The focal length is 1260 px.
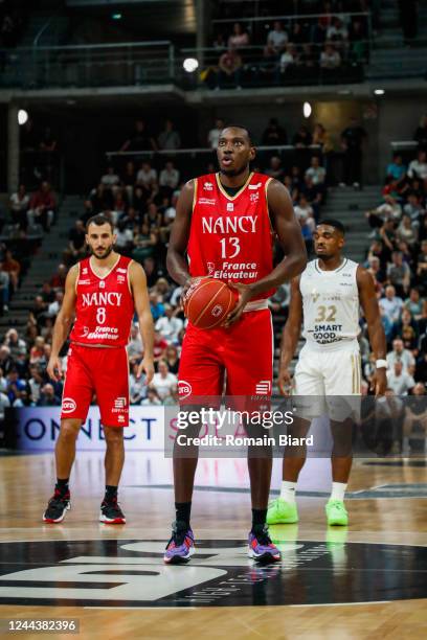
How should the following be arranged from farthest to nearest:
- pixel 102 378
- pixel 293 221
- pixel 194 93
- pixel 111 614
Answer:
pixel 194 93 → pixel 102 378 → pixel 293 221 → pixel 111 614

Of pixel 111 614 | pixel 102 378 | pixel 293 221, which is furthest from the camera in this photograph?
pixel 102 378

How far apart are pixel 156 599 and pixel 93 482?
21.8 ft

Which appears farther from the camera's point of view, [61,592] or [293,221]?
[293,221]

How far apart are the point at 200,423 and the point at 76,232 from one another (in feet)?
57.5

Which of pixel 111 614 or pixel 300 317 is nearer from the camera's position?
pixel 111 614

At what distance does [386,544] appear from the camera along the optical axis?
704 cm

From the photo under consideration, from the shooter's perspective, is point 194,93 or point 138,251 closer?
point 138,251

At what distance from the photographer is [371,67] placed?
2516 cm

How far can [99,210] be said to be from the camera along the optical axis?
80.1ft

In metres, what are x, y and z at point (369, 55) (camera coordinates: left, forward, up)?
(-3.13, 25.30, 5.29)

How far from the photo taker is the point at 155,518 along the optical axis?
868 cm

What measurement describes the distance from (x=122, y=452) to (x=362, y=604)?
3.95 meters

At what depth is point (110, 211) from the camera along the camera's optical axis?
24.0 metres

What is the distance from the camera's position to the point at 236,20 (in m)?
26.8

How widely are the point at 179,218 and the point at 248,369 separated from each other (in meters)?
0.87

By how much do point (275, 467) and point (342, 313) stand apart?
17.4 ft

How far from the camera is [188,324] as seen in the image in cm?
633

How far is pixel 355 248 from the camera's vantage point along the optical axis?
22594 millimetres

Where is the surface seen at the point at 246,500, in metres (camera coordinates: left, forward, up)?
(-0.26, 9.93, -1.42)

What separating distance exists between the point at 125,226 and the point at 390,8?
764 cm

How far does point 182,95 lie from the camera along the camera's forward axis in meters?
26.1

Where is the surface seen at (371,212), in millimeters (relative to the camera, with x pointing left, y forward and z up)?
(-2735, 21922, 1863)
